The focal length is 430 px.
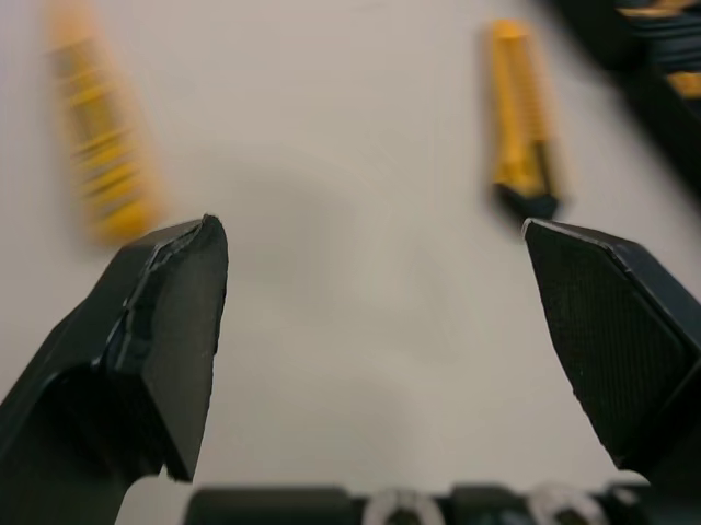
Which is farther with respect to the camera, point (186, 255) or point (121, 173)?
point (121, 173)

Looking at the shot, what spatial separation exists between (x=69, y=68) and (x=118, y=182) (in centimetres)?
6.8

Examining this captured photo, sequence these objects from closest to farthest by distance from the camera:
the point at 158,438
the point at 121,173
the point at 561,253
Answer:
the point at 158,438 → the point at 561,253 → the point at 121,173

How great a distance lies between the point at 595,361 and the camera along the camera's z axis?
0.236ft

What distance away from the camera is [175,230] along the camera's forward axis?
3.14 inches

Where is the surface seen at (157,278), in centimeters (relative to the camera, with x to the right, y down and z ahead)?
(-2.8, 0.3, 6.3)

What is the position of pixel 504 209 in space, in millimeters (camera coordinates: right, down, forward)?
(72, -24, 201)

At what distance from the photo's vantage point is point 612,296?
0.067 m

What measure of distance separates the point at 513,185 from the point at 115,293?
0.183m

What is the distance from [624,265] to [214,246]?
0.244 feet

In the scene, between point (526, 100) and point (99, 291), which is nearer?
point (99, 291)

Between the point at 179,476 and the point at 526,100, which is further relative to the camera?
the point at 526,100

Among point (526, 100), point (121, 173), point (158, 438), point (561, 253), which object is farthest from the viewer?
point (526, 100)

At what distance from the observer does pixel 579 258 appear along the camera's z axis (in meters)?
0.077

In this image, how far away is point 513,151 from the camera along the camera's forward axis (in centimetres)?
21.3

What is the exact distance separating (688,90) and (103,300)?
0.307 metres

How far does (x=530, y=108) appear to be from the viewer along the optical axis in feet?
0.759

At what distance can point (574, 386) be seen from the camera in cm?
7.9

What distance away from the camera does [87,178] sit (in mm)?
152

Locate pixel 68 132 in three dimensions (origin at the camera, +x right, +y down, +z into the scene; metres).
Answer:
(-0.108, -0.049, 0.163)

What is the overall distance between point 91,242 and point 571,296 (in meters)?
0.144

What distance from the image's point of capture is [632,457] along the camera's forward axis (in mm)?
64
